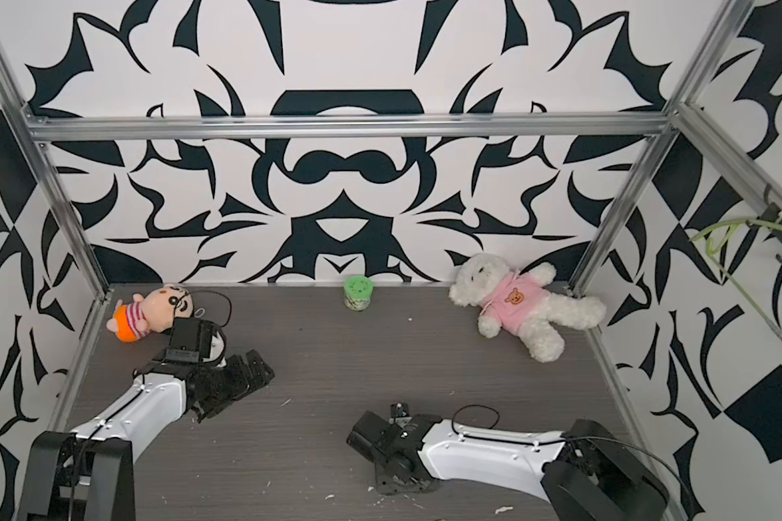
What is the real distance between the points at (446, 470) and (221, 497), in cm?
45.5
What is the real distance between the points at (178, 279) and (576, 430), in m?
0.994
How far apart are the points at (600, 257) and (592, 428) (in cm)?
80.5
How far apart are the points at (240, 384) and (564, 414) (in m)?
0.657
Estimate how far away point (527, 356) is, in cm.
104.5
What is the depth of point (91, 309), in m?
1.248
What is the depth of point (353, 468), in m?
0.928
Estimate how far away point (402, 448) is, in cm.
65.7
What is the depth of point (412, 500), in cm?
89.6
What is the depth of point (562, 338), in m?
1.020
